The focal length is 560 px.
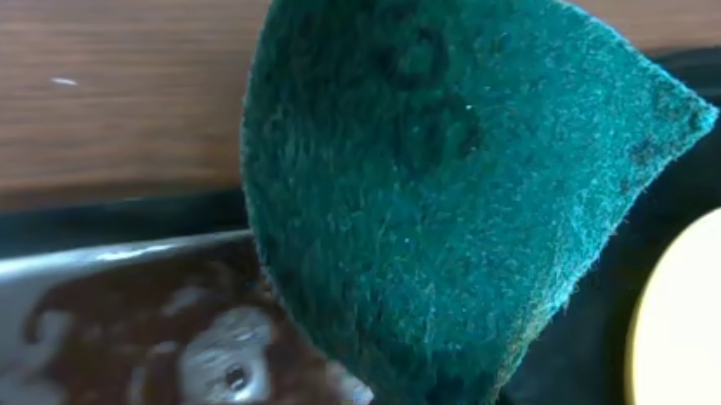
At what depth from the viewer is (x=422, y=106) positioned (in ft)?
0.257

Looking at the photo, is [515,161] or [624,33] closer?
[515,161]

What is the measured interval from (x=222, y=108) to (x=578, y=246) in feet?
0.685

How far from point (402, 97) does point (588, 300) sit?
19.9cm

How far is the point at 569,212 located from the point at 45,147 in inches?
8.96

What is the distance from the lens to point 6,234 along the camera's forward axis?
0.670 ft

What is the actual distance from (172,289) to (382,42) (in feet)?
0.541

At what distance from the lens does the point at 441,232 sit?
0.253ft

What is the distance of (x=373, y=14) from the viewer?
8.2 cm

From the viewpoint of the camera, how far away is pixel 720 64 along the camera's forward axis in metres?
0.285

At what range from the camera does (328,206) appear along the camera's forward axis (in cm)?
8.3

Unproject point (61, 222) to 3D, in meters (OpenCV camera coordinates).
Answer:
(-0.100, 0.007, 0.207)

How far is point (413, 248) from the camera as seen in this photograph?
0.254 feet

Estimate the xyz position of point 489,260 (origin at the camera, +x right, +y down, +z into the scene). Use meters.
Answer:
(0.018, 0.008, 0.075)

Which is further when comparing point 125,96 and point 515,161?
point 125,96

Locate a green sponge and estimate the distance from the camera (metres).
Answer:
(437,198), 0.078 metres

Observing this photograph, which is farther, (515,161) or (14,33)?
(14,33)

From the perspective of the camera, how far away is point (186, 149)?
0.250 m
